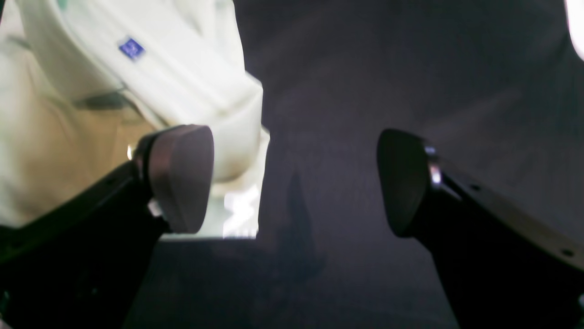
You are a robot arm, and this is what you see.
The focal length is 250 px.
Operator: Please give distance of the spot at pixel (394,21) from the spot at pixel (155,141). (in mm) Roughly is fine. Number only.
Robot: 265
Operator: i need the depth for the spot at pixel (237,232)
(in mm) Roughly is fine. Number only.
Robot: 229
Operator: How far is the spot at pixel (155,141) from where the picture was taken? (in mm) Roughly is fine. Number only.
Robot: 72
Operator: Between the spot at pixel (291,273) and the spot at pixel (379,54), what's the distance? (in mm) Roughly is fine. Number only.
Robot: 232
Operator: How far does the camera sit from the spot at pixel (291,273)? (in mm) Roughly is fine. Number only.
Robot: 242
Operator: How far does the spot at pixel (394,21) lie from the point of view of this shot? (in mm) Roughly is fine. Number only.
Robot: 249
